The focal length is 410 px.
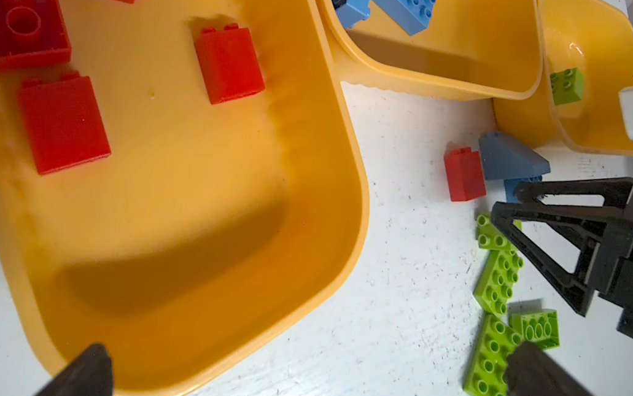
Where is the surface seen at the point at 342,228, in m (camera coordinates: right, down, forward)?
(0.015, 0.014, 0.239)

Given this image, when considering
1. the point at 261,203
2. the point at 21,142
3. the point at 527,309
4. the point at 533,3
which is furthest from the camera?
the point at 527,309

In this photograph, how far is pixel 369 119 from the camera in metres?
0.33

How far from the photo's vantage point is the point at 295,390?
0.28 m

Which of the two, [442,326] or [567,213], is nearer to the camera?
[567,213]

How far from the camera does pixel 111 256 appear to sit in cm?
21.8

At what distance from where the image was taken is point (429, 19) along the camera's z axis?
338 mm

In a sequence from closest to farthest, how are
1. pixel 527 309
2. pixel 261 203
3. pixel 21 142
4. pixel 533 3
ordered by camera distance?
1. pixel 21 142
2. pixel 261 203
3. pixel 533 3
4. pixel 527 309

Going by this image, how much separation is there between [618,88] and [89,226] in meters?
0.60

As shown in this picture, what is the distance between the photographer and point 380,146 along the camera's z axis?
33.2cm

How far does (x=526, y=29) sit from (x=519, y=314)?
9.63 inches

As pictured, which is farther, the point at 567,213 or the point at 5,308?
the point at 567,213

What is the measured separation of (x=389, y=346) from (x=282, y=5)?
240 mm

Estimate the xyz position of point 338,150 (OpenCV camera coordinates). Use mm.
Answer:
(13, -27, 237)

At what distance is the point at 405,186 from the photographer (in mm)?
346

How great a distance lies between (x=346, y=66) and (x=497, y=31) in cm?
21.6

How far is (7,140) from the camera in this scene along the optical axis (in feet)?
0.61

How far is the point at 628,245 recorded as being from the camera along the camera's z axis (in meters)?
0.26

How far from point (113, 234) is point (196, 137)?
0.216 feet

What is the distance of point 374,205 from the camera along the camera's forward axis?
1.071ft

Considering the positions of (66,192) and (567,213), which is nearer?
(66,192)

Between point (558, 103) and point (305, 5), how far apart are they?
393 mm

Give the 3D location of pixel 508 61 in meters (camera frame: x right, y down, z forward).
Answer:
(0.179, -0.120, 0.376)
